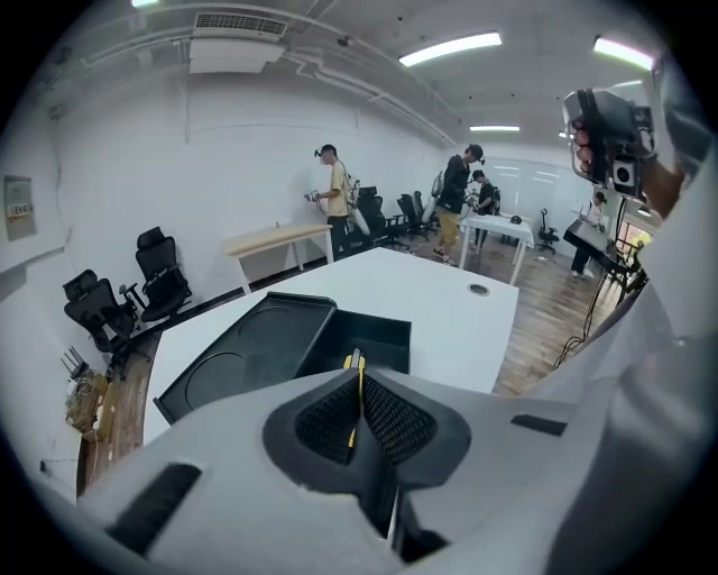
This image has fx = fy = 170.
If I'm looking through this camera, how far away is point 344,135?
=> 226 centimeters
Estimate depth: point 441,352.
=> 26 centimeters
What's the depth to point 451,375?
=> 22 centimeters
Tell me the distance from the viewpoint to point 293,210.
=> 223 centimeters
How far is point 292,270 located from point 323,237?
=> 75 centimeters
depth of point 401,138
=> 308 centimeters
